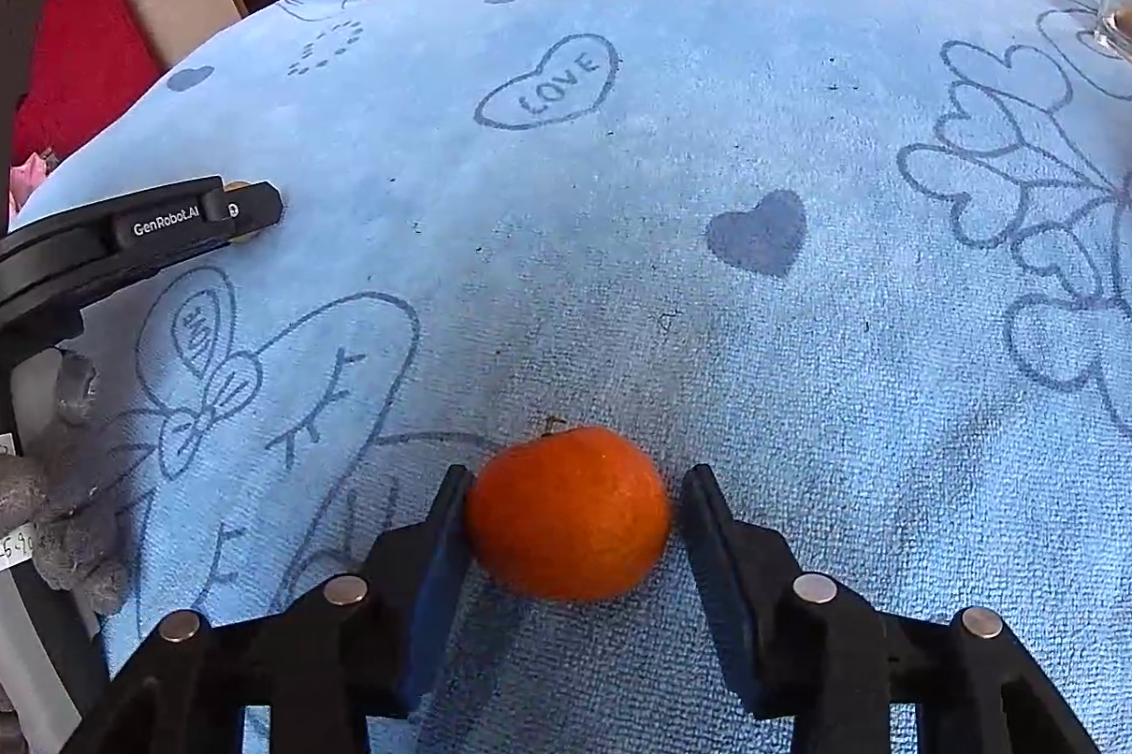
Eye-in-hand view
teleop here, will the orange @ (568, 515) fit between the pads at 20 mm open? (yes/no)
no
